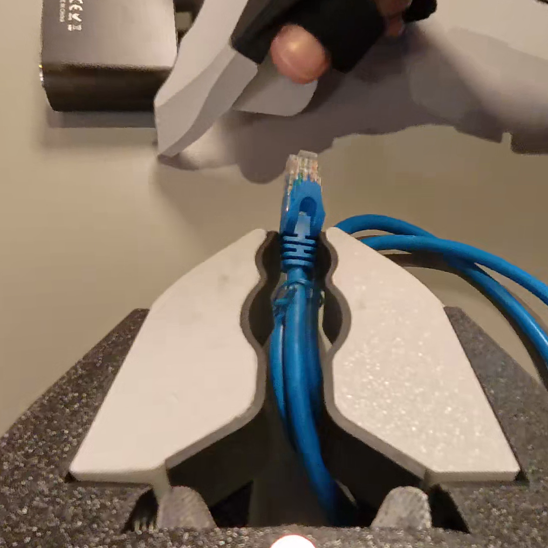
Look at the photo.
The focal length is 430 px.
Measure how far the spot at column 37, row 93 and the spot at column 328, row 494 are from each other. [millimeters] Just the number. 188
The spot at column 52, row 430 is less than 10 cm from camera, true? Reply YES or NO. YES.
